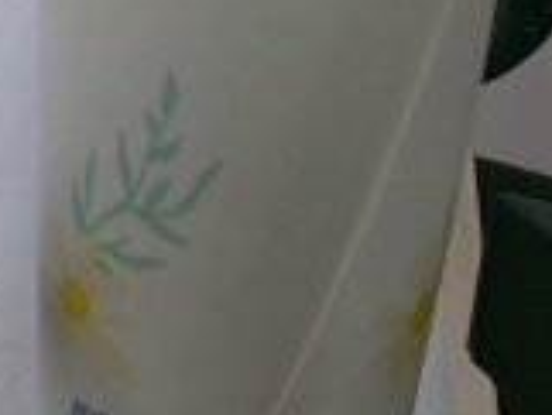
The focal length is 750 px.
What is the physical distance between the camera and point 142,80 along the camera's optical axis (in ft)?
0.219

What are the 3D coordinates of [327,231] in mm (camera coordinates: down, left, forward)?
(2, -4, 69)

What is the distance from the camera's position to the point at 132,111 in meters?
0.067

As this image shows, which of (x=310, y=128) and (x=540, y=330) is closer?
(x=310, y=128)

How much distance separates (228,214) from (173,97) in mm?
12

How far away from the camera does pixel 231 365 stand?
0.236 ft

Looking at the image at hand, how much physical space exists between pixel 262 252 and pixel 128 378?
2.0cm

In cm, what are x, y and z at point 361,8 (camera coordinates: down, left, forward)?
(-1.7, -0.7, 6.6)

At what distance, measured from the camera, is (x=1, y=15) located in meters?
0.239

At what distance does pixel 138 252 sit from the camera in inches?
2.75

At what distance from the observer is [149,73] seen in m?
0.066

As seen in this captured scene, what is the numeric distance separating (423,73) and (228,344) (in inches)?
1.21

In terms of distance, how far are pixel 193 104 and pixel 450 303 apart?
0.152 meters

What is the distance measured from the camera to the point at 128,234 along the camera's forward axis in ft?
0.229

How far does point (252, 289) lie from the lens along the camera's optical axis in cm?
7.0

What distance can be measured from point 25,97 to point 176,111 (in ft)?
0.566

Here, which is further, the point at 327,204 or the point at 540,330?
the point at 540,330

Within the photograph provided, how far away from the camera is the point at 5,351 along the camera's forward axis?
0.181 meters

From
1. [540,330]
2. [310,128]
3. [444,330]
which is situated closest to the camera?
[310,128]

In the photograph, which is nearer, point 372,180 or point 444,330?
point 372,180

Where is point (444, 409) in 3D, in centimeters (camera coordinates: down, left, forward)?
(5.0, -4.0, 18.9)

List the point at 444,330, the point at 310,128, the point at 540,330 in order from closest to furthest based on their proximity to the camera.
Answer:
the point at 310,128 → the point at 540,330 → the point at 444,330
